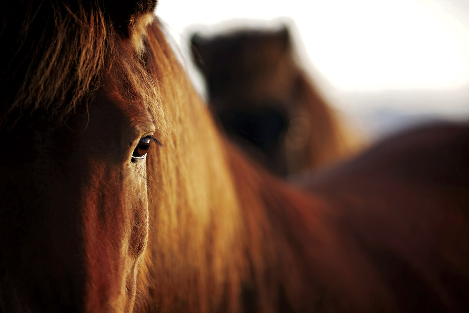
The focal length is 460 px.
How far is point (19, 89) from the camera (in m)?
0.357
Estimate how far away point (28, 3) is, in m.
0.363
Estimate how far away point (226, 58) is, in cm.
122.7
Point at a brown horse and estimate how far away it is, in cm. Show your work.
Pixel: (269, 100)
Endpoints: (196, 33), (327, 164)
Span in the image = sqrt((327 - 196)**2 + (164 - 33)**2) = 185 px
True span ~ 50.0 cm
Depth = focal length * true span / span in the image = 460 * 50.0 / 185 = 124.3 cm
